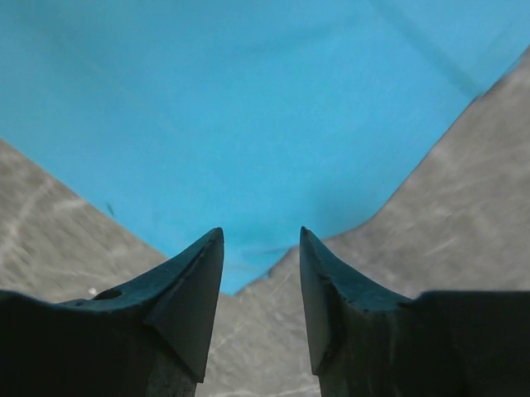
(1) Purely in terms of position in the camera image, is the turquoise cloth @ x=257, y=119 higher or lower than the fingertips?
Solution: higher
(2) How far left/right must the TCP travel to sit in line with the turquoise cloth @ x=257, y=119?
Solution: 0.6 centimetres to the left
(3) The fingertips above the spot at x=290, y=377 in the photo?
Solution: yes
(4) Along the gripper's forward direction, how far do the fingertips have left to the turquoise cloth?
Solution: 12.2 centimetres
